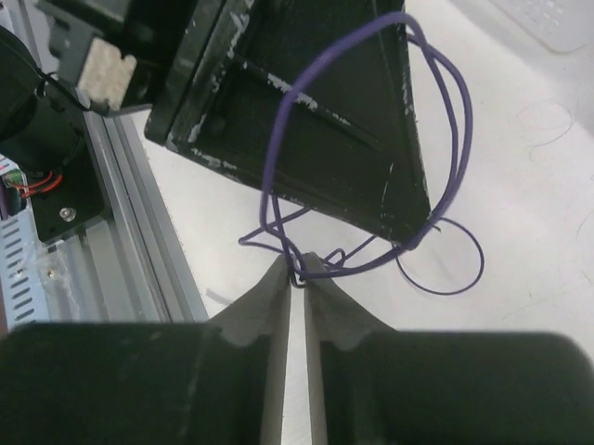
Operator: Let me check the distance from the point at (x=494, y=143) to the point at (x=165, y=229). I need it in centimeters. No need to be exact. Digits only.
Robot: 31
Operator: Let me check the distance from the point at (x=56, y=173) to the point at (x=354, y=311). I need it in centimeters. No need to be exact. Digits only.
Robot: 37
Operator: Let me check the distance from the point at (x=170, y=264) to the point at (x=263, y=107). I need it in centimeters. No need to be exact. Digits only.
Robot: 26
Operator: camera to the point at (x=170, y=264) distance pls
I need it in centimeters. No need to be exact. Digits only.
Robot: 32
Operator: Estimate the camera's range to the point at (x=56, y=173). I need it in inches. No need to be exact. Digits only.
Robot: 14
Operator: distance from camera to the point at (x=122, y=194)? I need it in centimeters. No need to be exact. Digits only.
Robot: 35
